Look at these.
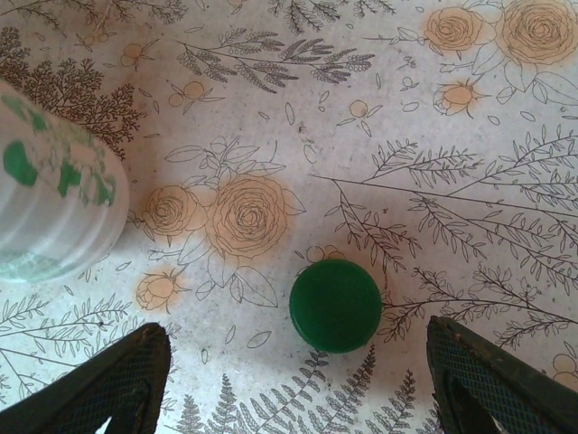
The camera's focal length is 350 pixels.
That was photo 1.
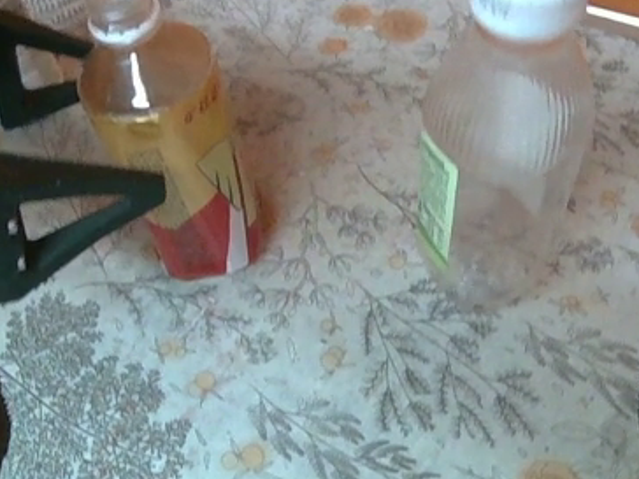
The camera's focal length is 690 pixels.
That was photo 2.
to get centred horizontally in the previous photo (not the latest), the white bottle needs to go right.
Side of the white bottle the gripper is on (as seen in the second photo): left
